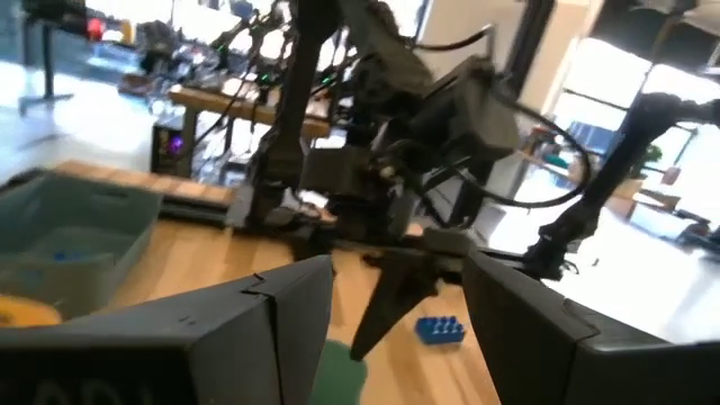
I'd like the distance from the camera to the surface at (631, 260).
About 393 cm.
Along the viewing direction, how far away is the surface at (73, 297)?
About 35 cm.
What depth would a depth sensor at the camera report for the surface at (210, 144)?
About 277 cm.
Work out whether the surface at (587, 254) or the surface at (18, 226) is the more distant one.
The surface at (587, 254).
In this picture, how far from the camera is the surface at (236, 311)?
About 5 cm.
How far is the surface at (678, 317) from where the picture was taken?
About 291 cm.
